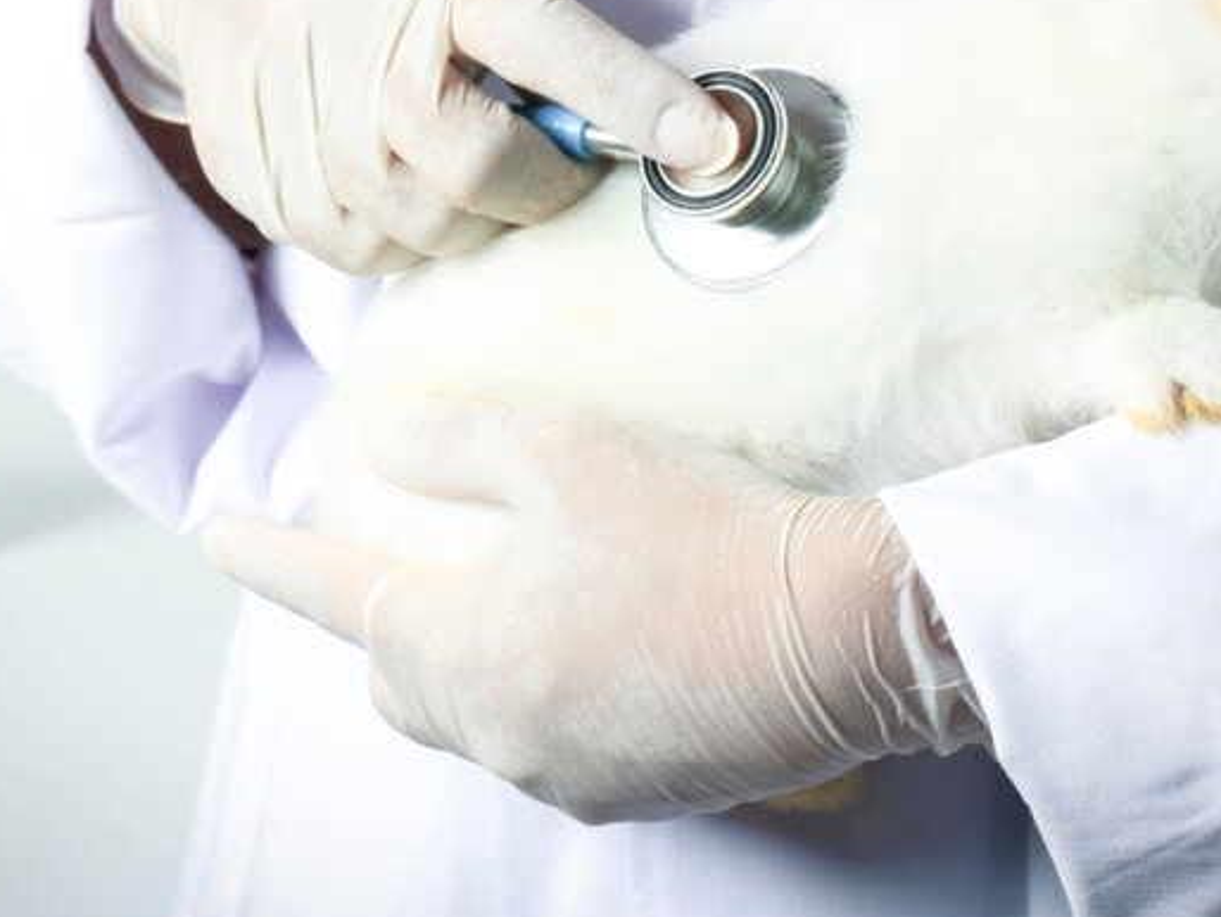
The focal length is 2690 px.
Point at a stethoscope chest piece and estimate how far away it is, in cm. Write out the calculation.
Location: (756, 184)
Opposite edges: (687, 276), (820, 84)
Size in pixels = √((820 − 687)² + (276 − 84)²) = 234 px
Real size ≈ 4.9 cm
Distance = focal length × real size ÷ size in pixels = 2690 × 4.9 ÷ 234 = 56.3 cm
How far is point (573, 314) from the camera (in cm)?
57.1
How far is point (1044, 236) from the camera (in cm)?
55.5
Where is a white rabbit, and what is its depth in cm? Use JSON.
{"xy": [1008, 119], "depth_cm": 55.9}
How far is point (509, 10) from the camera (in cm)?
57.7
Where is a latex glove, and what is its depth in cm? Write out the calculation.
Location: (630, 618)
Opposite edges: (205, 530), (965, 692)
Size in pixels = √((965 − 205)² + (692 − 530)²) = 777 px
Real size ≈ 16.1 cm
Distance = focal length × real size ÷ size in pixels = 2690 × 16.1 ÷ 777 = 55.7 cm
